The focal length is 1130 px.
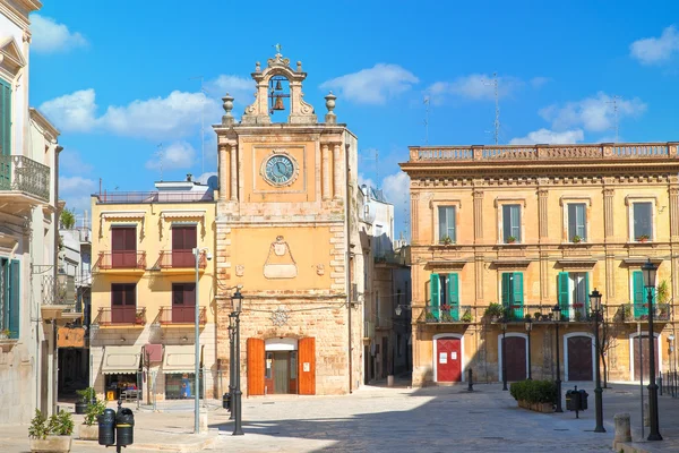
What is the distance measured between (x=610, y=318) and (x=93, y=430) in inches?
1380

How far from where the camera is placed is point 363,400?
51.0 m

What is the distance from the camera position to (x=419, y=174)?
5888 cm

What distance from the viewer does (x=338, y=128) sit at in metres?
54.9

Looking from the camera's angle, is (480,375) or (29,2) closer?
(29,2)

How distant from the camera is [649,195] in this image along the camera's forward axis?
191 feet

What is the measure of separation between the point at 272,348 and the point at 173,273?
602 cm

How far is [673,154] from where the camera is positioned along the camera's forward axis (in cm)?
5834

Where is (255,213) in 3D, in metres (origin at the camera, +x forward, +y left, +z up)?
(55.09, 4.12, 0.64)

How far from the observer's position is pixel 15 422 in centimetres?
3059

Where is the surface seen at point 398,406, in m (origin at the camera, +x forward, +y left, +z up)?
(46.59, -2.46, -7.42)

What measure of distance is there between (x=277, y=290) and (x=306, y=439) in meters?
22.8

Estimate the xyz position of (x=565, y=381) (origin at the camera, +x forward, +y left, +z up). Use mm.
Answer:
(57750, -11576, -7920)

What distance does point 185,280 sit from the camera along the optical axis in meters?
55.2

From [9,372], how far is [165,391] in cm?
2480

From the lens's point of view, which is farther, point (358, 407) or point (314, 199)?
point (314, 199)

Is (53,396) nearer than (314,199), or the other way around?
(53,396)

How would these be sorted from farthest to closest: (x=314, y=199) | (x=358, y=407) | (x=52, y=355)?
(x=314, y=199) → (x=358, y=407) → (x=52, y=355)

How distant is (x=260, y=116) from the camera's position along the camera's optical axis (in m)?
55.3

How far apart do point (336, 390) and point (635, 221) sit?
1796 centimetres

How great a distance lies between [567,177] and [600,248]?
4058mm

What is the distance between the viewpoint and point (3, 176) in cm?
2864

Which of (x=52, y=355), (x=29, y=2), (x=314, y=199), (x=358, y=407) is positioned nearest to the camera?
(x=29, y=2)
